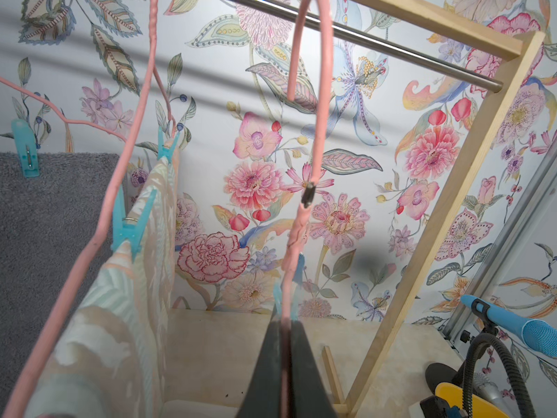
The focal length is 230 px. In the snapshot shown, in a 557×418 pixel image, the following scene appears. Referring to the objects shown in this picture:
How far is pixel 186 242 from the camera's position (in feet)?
1.738

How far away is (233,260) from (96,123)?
0.363 metres

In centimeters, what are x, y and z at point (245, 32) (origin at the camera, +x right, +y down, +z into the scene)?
(-5.5, -28.1, 39.6)

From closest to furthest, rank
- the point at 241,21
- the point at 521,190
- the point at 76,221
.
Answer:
the point at 76,221 < the point at 241,21 < the point at 521,190

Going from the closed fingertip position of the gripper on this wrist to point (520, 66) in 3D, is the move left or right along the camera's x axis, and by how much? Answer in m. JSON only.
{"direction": "right", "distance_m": 0.237}

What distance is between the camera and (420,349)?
64.1cm

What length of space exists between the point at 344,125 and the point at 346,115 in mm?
18

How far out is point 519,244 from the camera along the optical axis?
1.982 feet

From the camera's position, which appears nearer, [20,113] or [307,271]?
[20,113]

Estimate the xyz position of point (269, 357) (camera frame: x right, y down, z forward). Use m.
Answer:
(-0.003, 0.044, 0.076)

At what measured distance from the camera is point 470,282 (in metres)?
0.689

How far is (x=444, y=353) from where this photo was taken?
65.0 centimetres

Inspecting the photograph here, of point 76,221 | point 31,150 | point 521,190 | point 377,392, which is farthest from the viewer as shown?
point 521,190

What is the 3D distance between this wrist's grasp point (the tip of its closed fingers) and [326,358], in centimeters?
53.7

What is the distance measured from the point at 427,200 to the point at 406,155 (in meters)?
0.133

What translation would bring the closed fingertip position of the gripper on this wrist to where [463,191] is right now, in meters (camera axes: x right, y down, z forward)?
(0.216, -0.068, 0.172)

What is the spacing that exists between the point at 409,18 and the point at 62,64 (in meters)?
0.505

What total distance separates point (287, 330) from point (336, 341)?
602 millimetres

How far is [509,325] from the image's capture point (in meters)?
0.431

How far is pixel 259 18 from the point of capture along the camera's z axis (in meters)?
0.390

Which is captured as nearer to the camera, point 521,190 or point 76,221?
point 76,221

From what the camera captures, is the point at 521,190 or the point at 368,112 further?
the point at 521,190

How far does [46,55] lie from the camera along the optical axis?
1.247 feet

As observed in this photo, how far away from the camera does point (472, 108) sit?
0.491 m

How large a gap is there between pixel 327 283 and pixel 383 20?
55.2 centimetres

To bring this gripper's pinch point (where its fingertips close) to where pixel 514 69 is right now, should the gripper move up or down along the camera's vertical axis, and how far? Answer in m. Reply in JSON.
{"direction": "up", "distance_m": 0.180}

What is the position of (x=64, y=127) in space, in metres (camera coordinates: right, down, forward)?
(-0.376, -0.134, 0.422)
